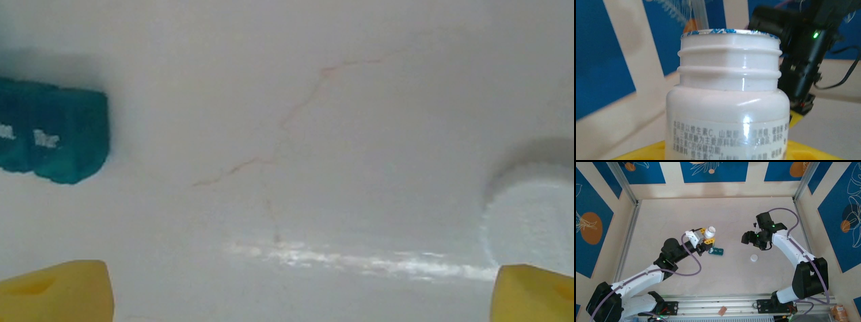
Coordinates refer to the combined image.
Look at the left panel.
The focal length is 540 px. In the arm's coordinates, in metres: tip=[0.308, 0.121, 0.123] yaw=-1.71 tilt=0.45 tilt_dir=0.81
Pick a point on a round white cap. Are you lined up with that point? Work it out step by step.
Round white cap: pixel (551, 221)
Spot straight below the gripper: (411, 132)
Error right in the picture ~ 0.048 m
Error up in the picture ~ -0.024 m
Picture right, in the arm's axes = (cos(yaw), sin(yaw)) = (cos(-1.71), sin(-1.71)) = (-0.139, -0.990)
Picture up, in the arm's axes = (-sin(yaw), cos(yaw)) = (0.990, -0.139)
Move = error right * picture right + error up * picture up = 0.048 * (-0.139, -0.990) + (-0.024) * (0.990, -0.139) = (-0.030, -0.044) m
Target = tip + move = (0.308, 0.121) + (-0.030, -0.044) = (0.278, 0.077) m
Distance to move = sqrt((-0.030)**2 + (-0.044)**2) = 0.053 m
Lined up (within 0.02 m)? 0.053 >= 0.02, so no
